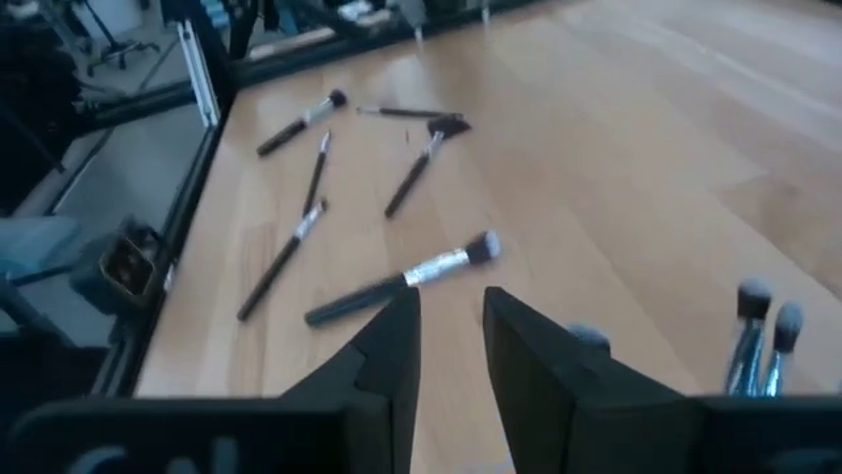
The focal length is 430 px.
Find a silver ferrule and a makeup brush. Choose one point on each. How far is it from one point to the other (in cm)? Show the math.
Silver ferrule: pixel (451, 261), depth ≈ 31.8 cm
Makeup brush: pixel (480, 250), depth ≈ 31.6 cm
Gap across the image ≈ 2.3 cm
Depth gap = 31.8 − 31.6 = 0.2 cm
Total distance = √(gap across the image² + depth gap²) = √(2.3² + 0.2²) = 2.3 cm
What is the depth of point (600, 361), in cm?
6.7
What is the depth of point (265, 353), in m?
0.304
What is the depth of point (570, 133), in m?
0.400
